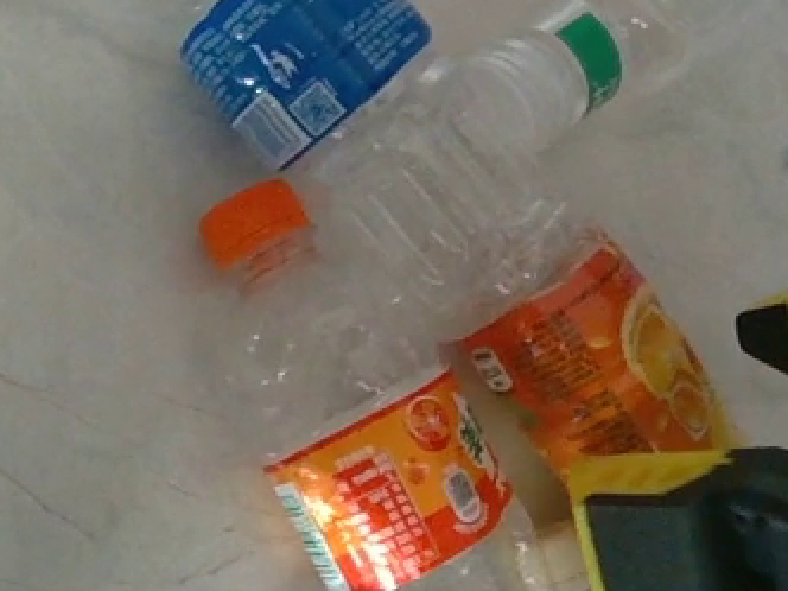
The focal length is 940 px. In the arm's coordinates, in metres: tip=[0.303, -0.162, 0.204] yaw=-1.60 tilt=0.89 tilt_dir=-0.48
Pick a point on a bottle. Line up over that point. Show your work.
Bottle: at (383, 468)
Spot straight below the gripper: (43, 529)
Error right in the image ≈ 0.073 m
Error up in the image ≈ 0.015 m
Image right, in the arm's axes = (cos(yaw), sin(yaw)) = (cos(-1.60), sin(-1.60)) = (-0.029, -1.000)
Image up, in the arm's axes = (-sin(yaw), cos(yaw)) = (1.000, -0.029)
Move = error right × image right + error up × image up = 0.073 × (-0.029, -1.000) + 0.015 × (1.000, -0.029) = (0.013, -0.073) m
Goal = tip + move = (0.303, -0.162) + (0.013, -0.073) = (0.316, -0.235) m
Length of the move = √(0.013² + (-0.073)²) = 0.074 m
Lined up to begin with (within 0.02 m)? 0.074 ≥ 0.02, so no
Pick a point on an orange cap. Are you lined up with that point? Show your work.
Orange cap: at (267, 212)
Spot straight below the gripper: (43, 529)
Error right in the image ≈ 0.048 m
Error up in the image ≈ 0.085 m
Image right, in the arm's axes = (cos(yaw), sin(yaw)) = (cos(-1.60), sin(-1.60)) = (-0.029, -1.000)
Image up, in the arm's axes = (-sin(yaw), cos(yaw)) = (1.000, -0.029)
Move = error right × image right + error up × image up = 0.048 × (-0.029, -1.000) + 0.085 × (1.000, -0.029) = (0.084, -0.050) m
Goal = tip + move = (0.303, -0.162) + (0.084, -0.050) = (0.387, -0.212) m
Length of the move = √(0.084² + (-0.050)²) = 0.098 m
Lined up (within 0.02 m)? 0.098 ≥ 0.02, so no
